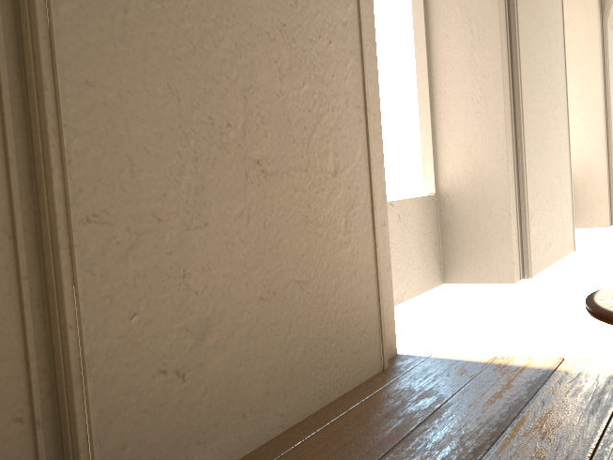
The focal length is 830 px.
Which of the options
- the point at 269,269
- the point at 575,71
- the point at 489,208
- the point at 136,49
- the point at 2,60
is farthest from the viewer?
the point at 575,71

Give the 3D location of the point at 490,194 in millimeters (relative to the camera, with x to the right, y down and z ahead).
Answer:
(2233, -427, 10035)

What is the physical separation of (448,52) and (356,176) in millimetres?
4862

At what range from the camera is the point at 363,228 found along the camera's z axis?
19.4 feet

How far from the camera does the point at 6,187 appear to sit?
3.21m

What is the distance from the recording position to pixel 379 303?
6.09m

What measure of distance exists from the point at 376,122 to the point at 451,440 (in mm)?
2816

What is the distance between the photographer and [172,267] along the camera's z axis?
395 cm

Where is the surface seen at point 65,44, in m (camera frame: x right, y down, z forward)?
(-0.97, -0.75, 3.39)

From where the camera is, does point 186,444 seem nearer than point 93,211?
No

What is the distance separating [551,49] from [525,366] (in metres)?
7.35

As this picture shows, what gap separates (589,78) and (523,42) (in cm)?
713

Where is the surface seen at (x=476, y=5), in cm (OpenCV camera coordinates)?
(203, -269, 991)

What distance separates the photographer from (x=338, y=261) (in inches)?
218

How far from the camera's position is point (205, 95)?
4.24 metres

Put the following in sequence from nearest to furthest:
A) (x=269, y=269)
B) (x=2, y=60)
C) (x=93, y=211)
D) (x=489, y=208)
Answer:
(x=2, y=60), (x=93, y=211), (x=269, y=269), (x=489, y=208)

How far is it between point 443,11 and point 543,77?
6.96 ft

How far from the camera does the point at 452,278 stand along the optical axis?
10.4 metres

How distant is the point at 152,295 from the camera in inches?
150

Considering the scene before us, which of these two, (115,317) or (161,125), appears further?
(161,125)

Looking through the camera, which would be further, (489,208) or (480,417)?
(489,208)

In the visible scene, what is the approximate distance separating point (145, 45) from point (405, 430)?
2.48 metres

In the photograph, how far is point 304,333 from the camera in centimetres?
507
